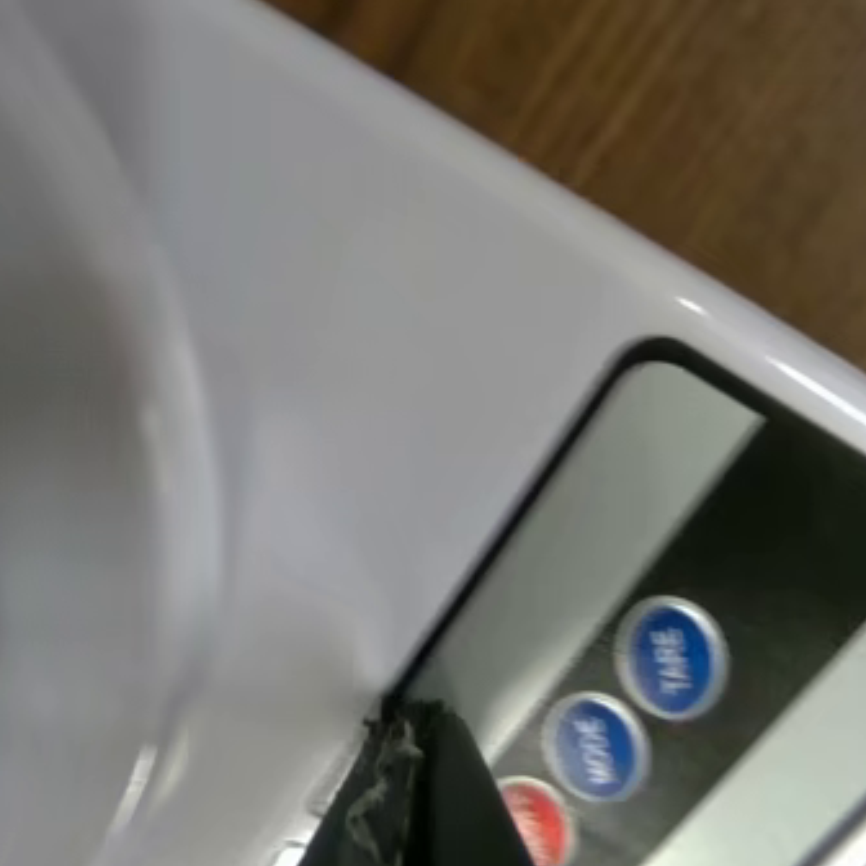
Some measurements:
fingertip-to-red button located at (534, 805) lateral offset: 12 mm to the right
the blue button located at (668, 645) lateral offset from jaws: 26 mm to the right
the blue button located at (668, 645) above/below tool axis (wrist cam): 15 mm up
